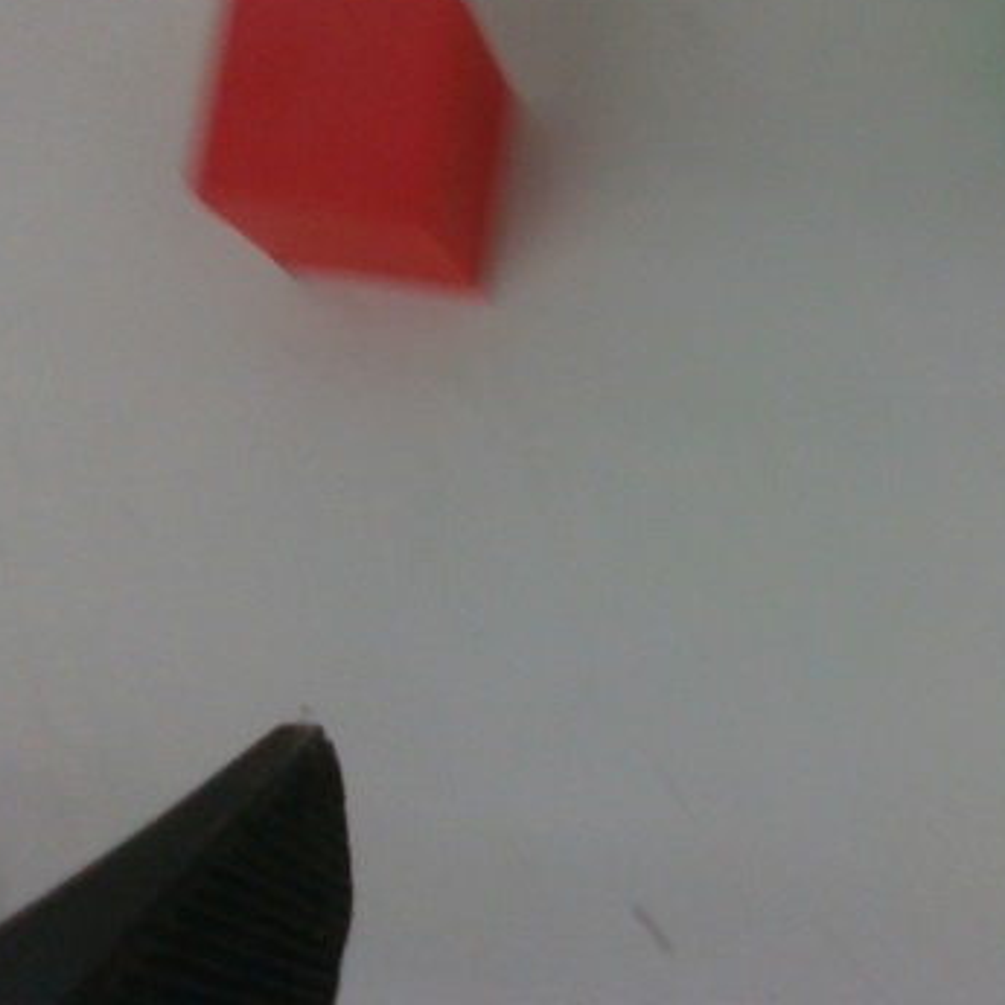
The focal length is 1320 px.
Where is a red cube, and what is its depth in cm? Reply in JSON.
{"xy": [362, 103], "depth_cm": 26.9}
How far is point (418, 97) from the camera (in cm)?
26.9
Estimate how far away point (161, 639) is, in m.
0.311
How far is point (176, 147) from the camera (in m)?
0.320
